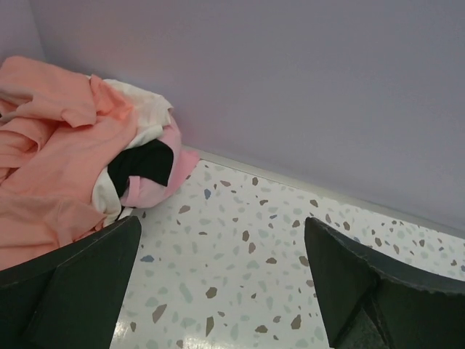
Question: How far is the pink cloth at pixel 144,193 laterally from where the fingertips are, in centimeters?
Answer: left: 11.6

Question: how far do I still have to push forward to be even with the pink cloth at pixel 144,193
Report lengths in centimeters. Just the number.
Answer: 15.9

